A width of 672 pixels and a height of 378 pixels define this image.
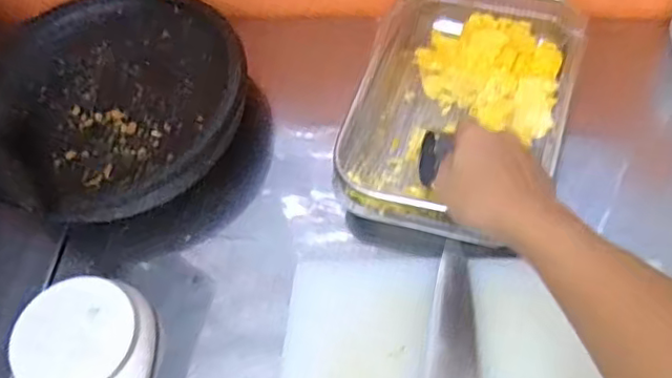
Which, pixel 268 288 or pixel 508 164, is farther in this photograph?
pixel 268 288

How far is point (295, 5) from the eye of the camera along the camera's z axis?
2.556 ft

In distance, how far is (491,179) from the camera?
0.412m

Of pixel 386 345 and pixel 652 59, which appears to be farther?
pixel 652 59

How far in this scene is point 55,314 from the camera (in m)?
0.602

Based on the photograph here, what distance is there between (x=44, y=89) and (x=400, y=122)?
0.381 m

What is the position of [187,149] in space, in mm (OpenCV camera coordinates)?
(-143, -38, 658)

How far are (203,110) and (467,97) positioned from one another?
280mm

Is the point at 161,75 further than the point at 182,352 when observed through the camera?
Yes

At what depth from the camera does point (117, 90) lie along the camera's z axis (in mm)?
734

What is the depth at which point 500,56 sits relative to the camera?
66.0cm

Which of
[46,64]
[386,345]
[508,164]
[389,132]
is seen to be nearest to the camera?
[508,164]

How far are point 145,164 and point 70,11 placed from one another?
241mm

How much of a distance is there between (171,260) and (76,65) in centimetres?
25.2

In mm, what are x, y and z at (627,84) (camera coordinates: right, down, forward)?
(388, -140, 792)

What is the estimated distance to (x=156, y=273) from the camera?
656mm

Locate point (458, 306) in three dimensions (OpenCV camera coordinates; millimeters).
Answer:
(112, 107, 553)

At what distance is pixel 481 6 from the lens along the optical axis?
2.266ft

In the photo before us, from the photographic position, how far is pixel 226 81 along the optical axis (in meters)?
0.678

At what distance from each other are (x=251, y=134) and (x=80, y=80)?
7.46 inches

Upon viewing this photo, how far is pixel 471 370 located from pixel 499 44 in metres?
0.349

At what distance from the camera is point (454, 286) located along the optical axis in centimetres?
56.3

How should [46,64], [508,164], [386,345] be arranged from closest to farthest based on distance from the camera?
[508,164]
[386,345]
[46,64]
